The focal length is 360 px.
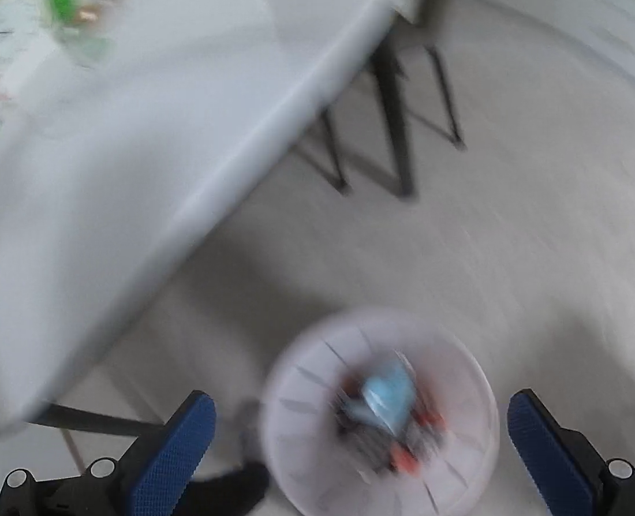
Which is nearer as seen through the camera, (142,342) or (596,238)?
(596,238)

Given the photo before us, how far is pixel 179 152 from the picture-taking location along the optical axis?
228 millimetres

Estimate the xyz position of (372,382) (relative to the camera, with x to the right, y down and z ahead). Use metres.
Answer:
(0.069, 0.161, 0.438)

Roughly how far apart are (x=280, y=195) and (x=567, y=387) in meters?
1.015

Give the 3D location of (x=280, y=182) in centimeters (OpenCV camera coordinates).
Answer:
(-12.6, -25.1, 115.8)

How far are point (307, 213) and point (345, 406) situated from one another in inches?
26.91

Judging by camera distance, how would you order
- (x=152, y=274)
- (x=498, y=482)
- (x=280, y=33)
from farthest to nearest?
1. (x=498, y=482)
2. (x=280, y=33)
3. (x=152, y=274)

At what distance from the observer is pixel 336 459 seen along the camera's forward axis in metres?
0.447

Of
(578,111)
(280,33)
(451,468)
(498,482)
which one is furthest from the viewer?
(578,111)

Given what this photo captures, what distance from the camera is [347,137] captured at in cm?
117.0

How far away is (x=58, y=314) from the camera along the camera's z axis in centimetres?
20.4

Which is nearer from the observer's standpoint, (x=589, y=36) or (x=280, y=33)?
(x=280, y=33)

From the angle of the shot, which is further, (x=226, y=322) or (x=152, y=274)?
(x=226, y=322)

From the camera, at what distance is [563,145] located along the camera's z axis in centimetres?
97.6

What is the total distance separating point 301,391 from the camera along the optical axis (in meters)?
0.412

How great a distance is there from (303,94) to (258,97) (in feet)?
0.108

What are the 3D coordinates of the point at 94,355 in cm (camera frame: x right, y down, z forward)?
(-14.6, 5.8, 19.1)

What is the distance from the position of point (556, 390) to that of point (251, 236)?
38.46 inches

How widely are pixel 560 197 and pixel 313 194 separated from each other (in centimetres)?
78.3

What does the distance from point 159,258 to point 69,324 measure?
8.8 cm

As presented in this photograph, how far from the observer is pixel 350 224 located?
102.8cm

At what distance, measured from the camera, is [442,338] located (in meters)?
0.350

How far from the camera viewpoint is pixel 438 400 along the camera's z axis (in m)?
0.478
